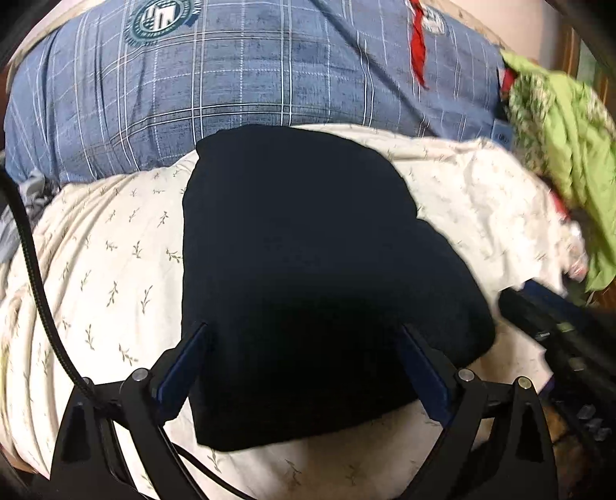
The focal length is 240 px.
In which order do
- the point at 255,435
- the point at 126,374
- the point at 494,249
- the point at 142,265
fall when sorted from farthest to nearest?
the point at 494,249
the point at 142,265
the point at 126,374
the point at 255,435

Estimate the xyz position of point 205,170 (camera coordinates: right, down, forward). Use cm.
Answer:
(-11.2, -9.5, 24.0)

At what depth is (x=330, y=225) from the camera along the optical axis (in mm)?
188

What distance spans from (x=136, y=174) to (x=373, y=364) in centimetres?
45.6

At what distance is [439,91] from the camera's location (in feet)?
1.327

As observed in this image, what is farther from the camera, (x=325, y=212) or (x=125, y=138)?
(x=125, y=138)

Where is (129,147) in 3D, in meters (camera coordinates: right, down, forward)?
(-0.325, -0.201, 0.322)

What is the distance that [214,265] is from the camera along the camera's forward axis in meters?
0.166

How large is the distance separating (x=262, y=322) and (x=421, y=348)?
93 mm

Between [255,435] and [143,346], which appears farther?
[143,346]

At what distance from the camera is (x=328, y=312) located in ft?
0.490

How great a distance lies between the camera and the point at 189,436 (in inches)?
4.84

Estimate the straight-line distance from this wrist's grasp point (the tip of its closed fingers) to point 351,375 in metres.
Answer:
0.047

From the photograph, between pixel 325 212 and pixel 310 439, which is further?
pixel 325 212

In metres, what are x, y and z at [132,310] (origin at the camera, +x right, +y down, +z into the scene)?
(-0.157, 0.049, 0.172)

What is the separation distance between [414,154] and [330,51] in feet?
0.833

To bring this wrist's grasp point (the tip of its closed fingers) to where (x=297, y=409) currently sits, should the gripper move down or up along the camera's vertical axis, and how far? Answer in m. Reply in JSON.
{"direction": "down", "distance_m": 0.054}

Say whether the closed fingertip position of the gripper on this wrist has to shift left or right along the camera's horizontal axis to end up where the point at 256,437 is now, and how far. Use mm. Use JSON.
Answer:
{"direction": "left", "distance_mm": 28}

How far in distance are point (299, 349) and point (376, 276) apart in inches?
2.95

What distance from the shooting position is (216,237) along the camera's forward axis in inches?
7.09

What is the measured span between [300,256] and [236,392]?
0.326ft

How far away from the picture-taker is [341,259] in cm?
17.1

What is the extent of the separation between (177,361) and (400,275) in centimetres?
15.3

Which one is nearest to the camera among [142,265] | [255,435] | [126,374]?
[255,435]

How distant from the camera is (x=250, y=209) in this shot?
0.192m

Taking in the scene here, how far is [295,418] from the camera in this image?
116 millimetres

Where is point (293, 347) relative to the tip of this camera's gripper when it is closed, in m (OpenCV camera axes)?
(-0.007, 0.019, 0.005)
